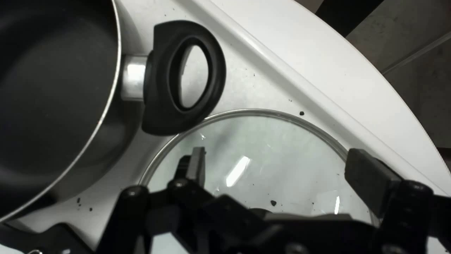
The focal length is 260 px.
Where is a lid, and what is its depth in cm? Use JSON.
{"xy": [267, 141], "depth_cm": 27.5}
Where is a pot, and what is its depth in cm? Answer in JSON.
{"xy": [56, 88], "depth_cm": 29.4}
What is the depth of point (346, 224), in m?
0.094
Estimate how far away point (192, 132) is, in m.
0.279
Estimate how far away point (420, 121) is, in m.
1.032
